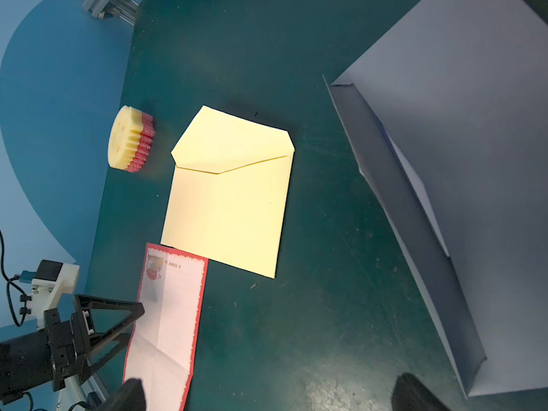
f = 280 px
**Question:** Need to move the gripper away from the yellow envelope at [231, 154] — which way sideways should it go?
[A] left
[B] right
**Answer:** [B]

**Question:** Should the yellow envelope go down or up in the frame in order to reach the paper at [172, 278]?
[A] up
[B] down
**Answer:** [B]

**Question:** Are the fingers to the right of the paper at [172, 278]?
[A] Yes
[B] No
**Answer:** [A]

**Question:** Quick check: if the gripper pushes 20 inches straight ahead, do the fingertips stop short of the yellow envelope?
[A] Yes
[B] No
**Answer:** [B]

